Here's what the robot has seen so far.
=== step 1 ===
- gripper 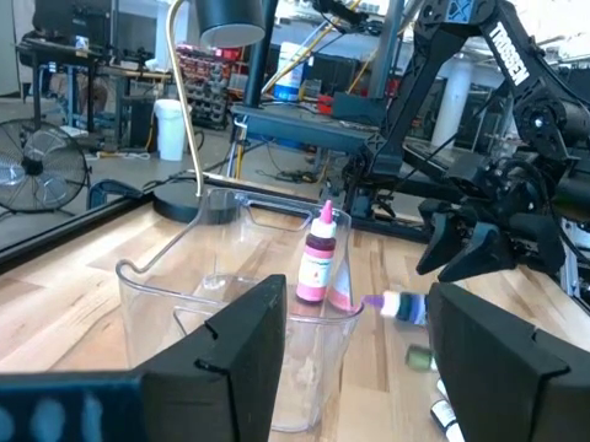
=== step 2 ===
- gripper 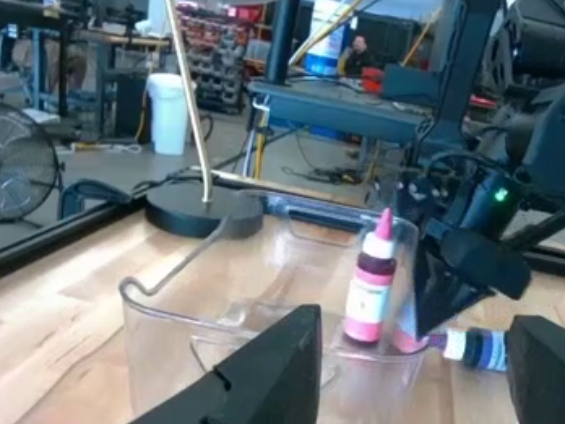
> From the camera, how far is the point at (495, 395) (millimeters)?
It's roughly 398 millimeters from the lens.
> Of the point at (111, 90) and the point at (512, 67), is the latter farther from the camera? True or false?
false
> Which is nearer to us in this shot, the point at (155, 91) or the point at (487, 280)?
The point at (487, 280) is in front.
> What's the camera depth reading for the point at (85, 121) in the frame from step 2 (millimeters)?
I'd estimate 3865 millimeters.
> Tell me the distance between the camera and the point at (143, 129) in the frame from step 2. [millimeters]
3920 millimeters or so.
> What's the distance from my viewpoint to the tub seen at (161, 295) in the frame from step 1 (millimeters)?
That's 258 millimeters.
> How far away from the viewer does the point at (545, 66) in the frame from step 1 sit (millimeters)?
Around 421 millimeters.
